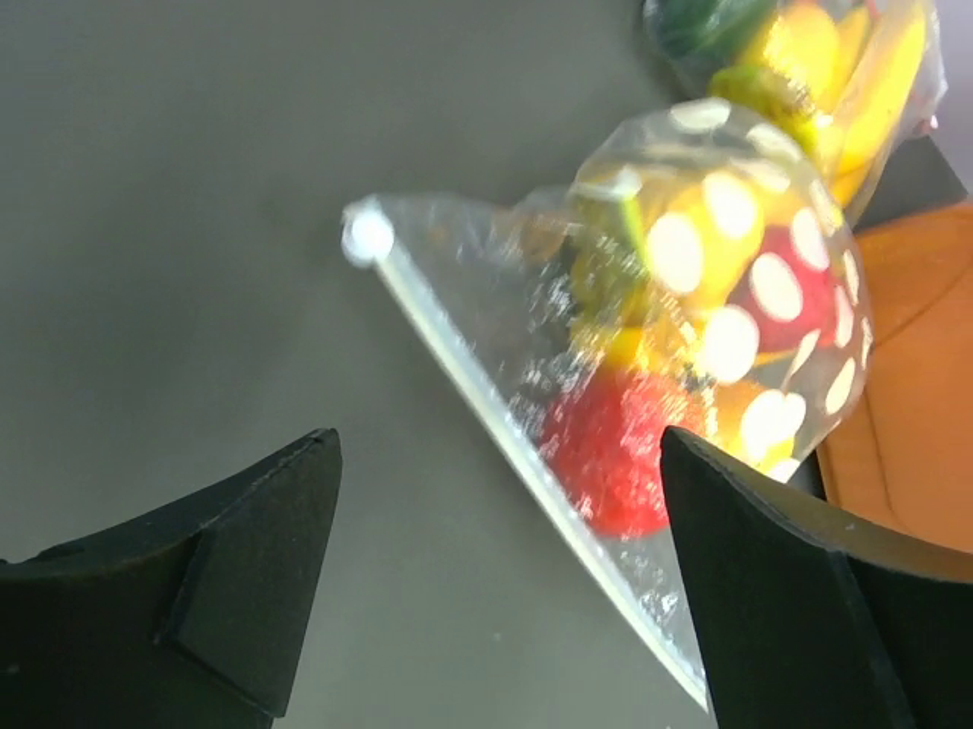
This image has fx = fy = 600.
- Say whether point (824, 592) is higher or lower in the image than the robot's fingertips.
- In the image, point (824, 592) appears lower than the robot's fingertips.
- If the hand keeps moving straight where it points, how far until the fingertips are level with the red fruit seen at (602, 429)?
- Estimated 55 mm.
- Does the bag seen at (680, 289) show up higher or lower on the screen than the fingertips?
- The bag seen at (680, 289) is higher in the image.
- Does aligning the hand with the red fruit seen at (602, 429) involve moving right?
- yes
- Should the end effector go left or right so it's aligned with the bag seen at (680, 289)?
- I'm going with right.
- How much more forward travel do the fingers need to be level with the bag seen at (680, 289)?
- 78 mm ahead.
